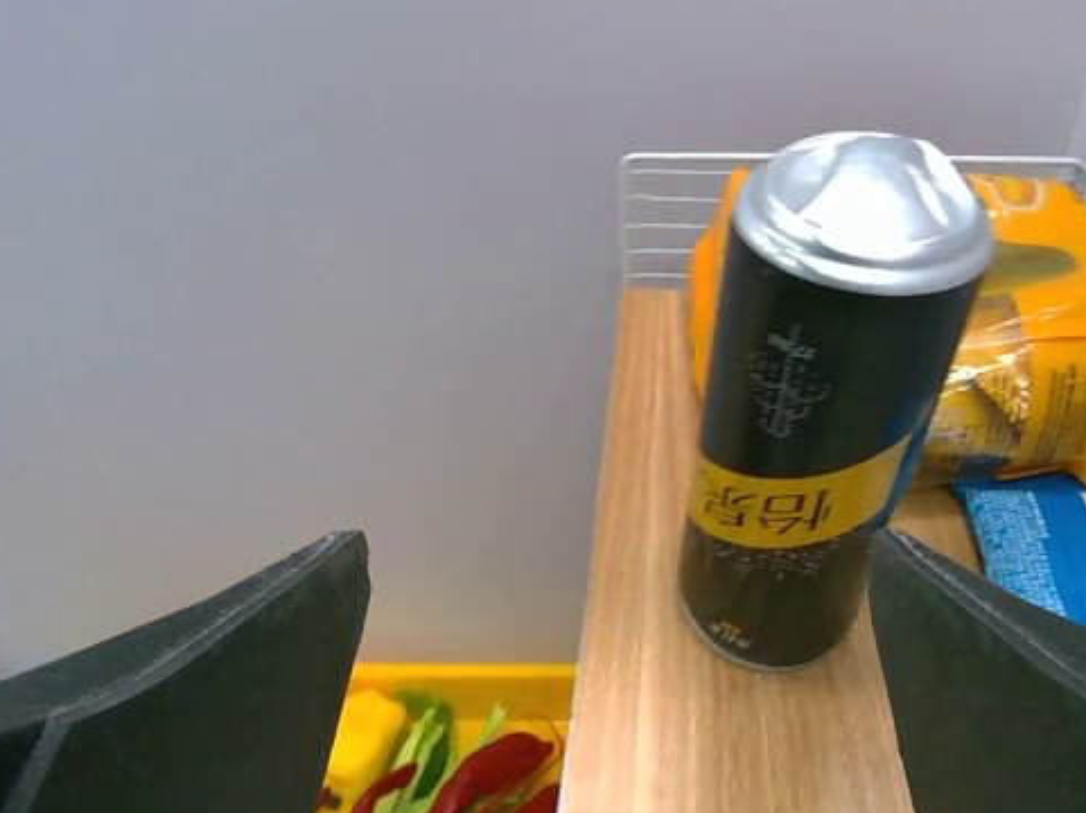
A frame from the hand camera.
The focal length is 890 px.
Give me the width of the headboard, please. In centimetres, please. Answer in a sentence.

I can't answer that: there isn't a headboard in the photo.

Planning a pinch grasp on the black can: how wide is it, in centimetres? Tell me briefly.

Somewhere near 5.3 centimetres.

